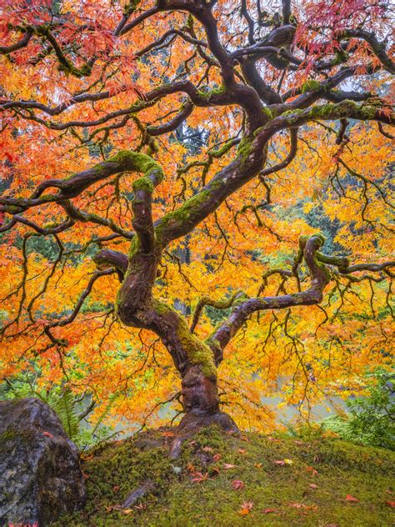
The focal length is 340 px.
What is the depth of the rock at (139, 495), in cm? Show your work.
Edges: (122, 508), (152, 480)
True size ≈ 26.7 cm
Apparent size = √((152 - 122)² + (508 - 480)²) = 41 px
Depth = focal length × true size / apparent size = 340 × 26.7 / 41 = 221.4 cm
